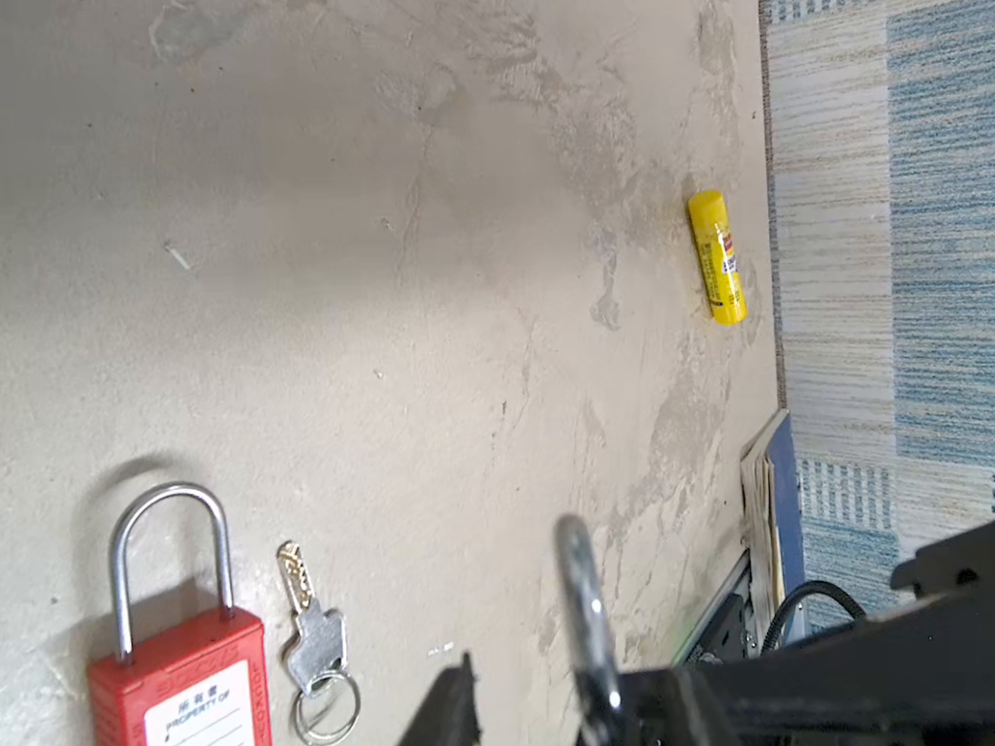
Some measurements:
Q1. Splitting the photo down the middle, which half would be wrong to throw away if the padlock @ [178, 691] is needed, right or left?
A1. Left.

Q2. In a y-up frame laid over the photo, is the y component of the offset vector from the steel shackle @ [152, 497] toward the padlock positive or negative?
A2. Negative.

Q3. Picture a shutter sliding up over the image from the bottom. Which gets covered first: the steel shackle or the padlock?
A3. The padlock.

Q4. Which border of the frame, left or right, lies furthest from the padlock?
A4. Right.

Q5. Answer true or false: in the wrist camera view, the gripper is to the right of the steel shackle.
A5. True.

